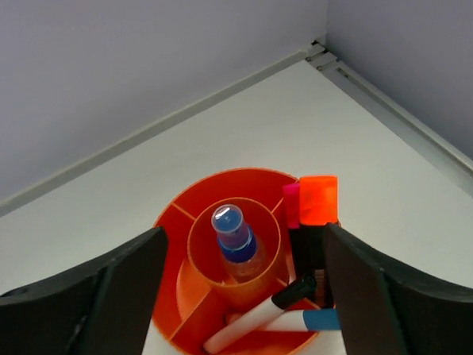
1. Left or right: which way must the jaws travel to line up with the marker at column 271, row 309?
right
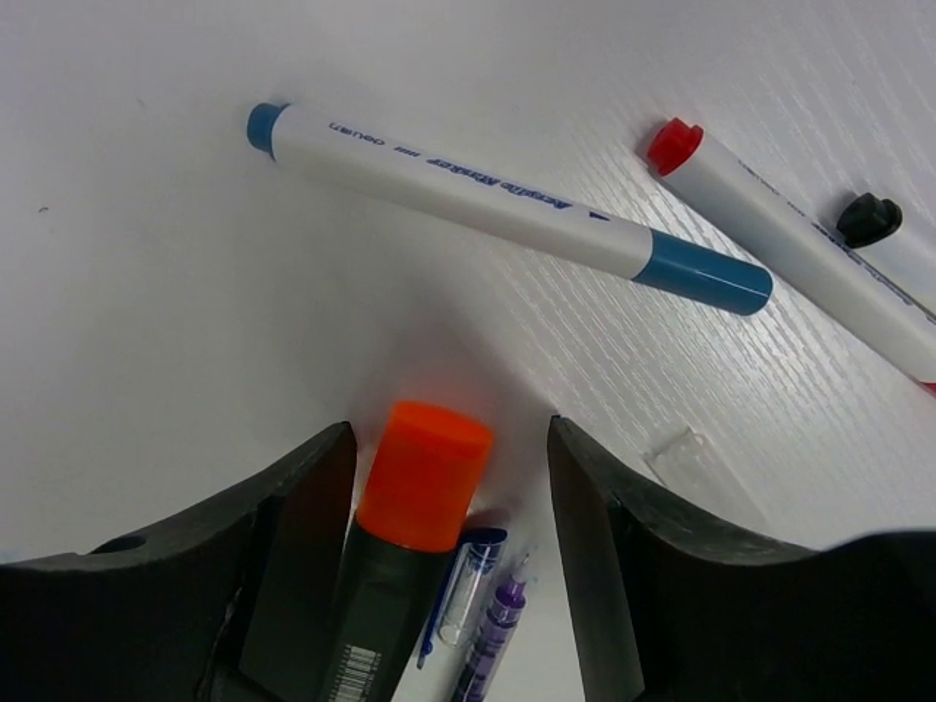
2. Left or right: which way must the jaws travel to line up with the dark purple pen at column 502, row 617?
right
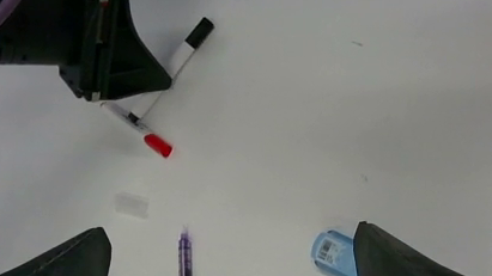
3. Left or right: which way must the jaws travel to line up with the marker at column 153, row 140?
left
